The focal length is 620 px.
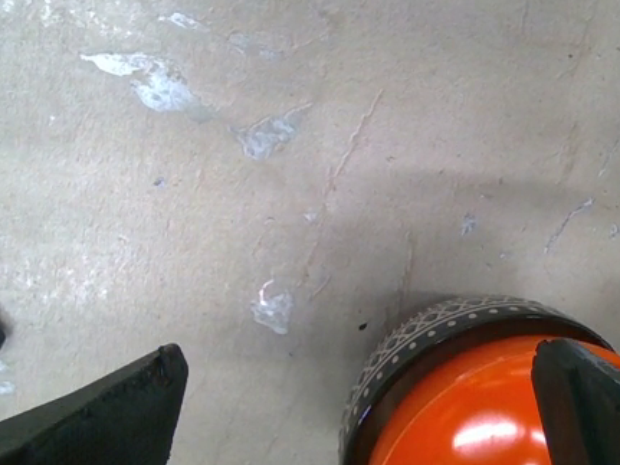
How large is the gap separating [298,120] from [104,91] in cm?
6.4

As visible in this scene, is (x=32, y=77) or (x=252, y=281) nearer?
(x=32, y=77)

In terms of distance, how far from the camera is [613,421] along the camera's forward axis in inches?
4.10

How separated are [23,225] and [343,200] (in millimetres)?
111

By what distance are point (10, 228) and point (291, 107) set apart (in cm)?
10.4

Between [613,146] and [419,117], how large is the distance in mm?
87

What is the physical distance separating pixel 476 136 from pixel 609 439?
15.1 centimetres

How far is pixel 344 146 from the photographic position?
23.2 cm

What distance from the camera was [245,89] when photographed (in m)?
0.222

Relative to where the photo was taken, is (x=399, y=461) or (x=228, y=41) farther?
(x=228, y=41)

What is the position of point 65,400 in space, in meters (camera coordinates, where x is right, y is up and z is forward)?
(-0.041, -0.029, 0.111)

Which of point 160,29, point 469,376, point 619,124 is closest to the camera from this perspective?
point 469,376

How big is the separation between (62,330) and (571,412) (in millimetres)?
186

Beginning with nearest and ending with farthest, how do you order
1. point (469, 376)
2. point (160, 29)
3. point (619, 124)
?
1. point (469, 376)
2. point (160, 29)
3. point (619, 124)

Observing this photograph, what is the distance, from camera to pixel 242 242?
23.9 cm

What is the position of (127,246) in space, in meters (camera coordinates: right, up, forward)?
(-0.064, -0.005, 0.234)

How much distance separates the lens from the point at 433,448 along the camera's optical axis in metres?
0.207

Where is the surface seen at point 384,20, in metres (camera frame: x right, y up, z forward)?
(0.027, 0.075, 0.220)

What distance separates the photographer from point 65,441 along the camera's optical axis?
4.01 inches

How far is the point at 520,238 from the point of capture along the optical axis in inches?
9.95

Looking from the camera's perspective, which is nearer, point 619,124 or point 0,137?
point 0,137

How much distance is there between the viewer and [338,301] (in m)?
0.251

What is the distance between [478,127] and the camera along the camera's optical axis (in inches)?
9.28
